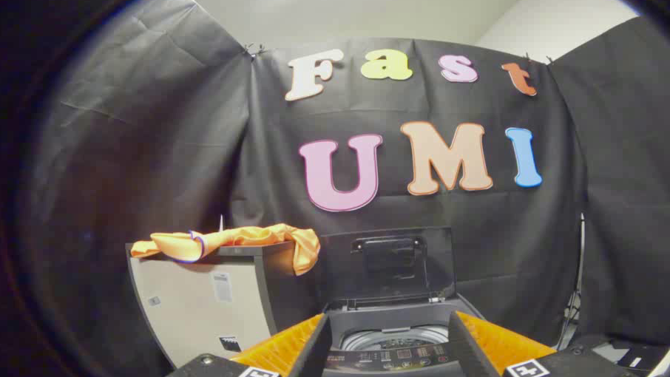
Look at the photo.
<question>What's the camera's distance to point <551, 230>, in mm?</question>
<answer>684 mm</answer>
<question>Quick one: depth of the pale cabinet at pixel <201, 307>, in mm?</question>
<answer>337 mm</answer>
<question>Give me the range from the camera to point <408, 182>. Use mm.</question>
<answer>812 mm</answer>
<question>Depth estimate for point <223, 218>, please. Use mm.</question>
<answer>892 mm</answer>
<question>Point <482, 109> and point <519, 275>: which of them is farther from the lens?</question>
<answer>Point <482, 109></answer>
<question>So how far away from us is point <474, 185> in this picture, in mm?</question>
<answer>765 mm</answer>
